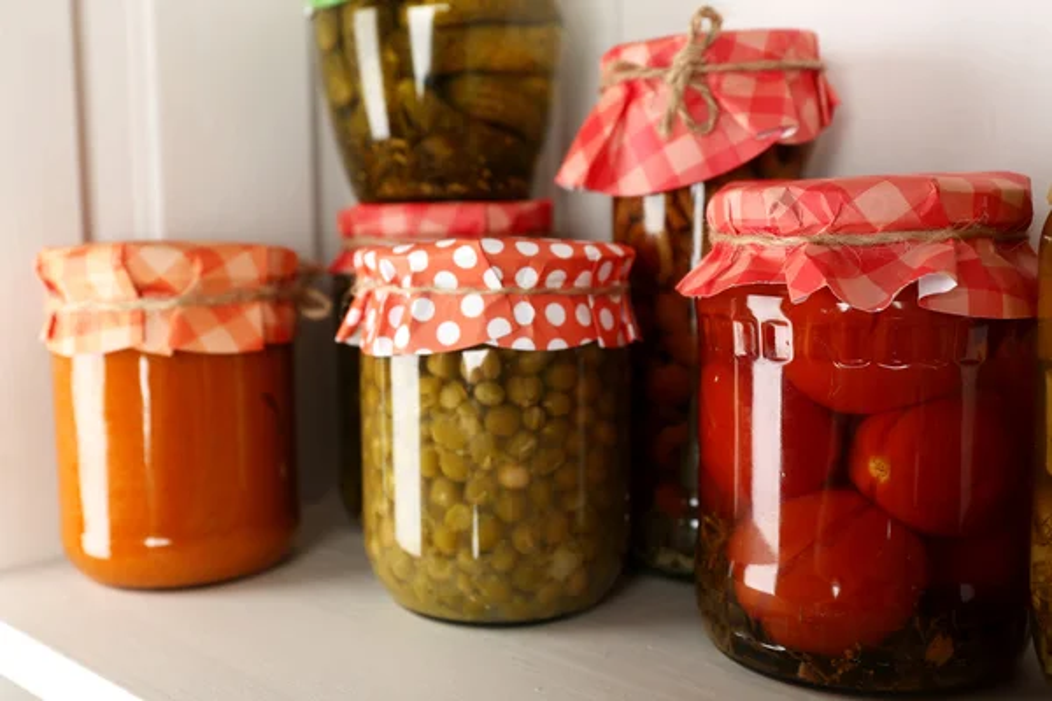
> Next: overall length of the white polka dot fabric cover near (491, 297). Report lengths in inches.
close to 3.4 in
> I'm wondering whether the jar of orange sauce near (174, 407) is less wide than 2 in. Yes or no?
no
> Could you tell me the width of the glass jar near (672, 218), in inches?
The glass jar near (672, 218): about 3.2 in.
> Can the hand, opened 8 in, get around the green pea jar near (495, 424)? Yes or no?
yes
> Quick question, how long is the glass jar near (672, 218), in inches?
7.4 in, roughly.
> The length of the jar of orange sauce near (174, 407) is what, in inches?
It measures roughly 4.7 in.
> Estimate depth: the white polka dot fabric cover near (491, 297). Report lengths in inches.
That's 19.0 in.
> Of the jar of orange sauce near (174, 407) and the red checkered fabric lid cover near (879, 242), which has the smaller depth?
That would be the red checkered fabric lid cover.
